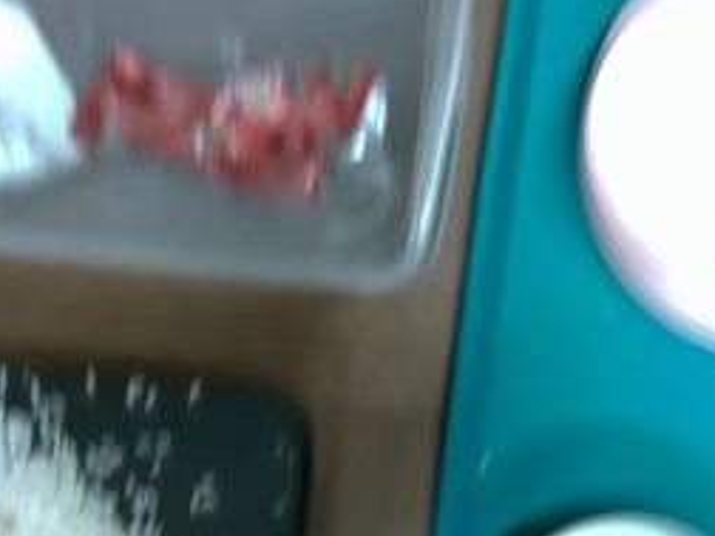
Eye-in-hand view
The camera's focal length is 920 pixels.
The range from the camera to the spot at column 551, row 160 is 40.8 centimeters.
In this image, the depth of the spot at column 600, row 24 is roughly 40.7 centimeters.
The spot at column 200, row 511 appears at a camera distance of 42.7 centimeters.
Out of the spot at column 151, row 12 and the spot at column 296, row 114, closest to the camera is the spot at column 296, row 114.
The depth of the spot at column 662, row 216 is 38.3 centimeters.
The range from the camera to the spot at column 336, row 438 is 42.3 centimeters.
